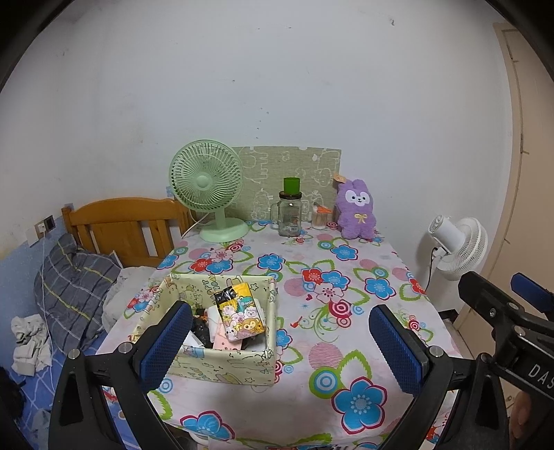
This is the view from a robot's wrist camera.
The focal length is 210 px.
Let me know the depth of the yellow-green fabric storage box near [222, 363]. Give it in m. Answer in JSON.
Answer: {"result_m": 0.230}
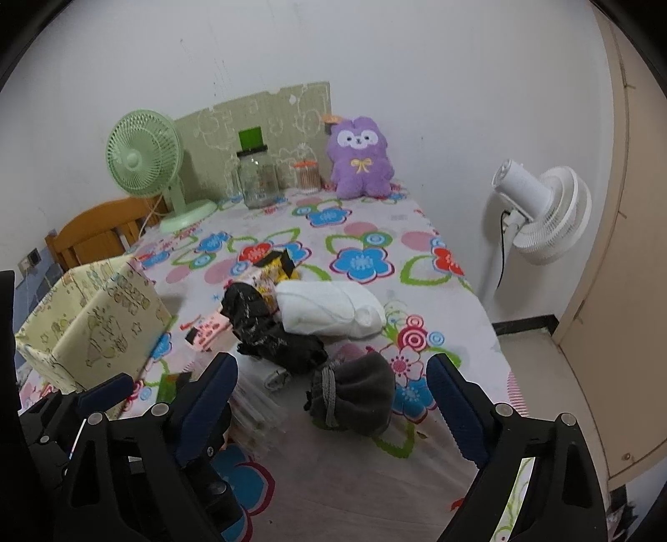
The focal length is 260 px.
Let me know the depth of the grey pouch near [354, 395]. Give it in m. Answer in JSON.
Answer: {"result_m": 0.147}
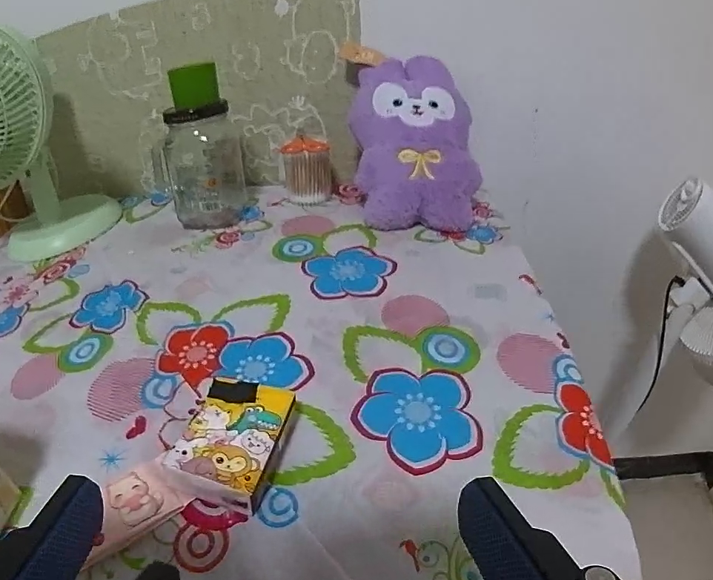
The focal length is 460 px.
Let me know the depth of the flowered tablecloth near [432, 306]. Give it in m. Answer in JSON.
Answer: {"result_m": 0.365}
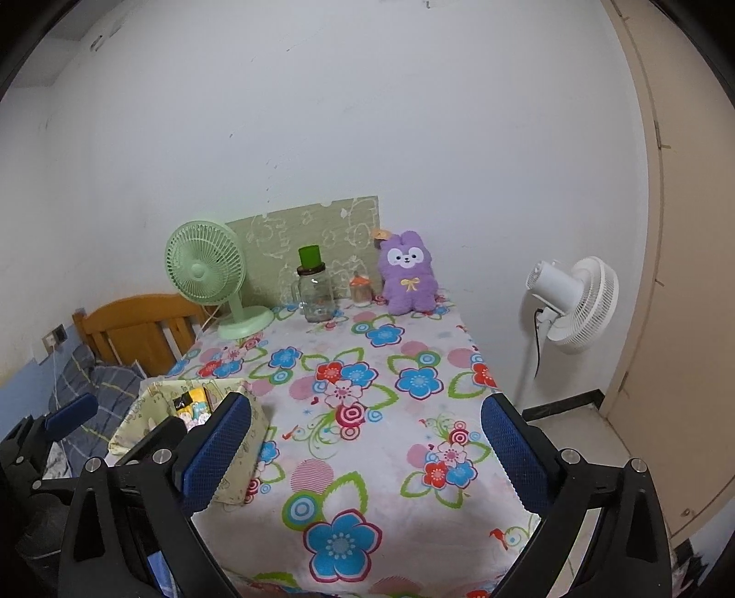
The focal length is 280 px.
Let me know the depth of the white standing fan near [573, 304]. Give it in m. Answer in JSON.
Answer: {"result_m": 0.608}
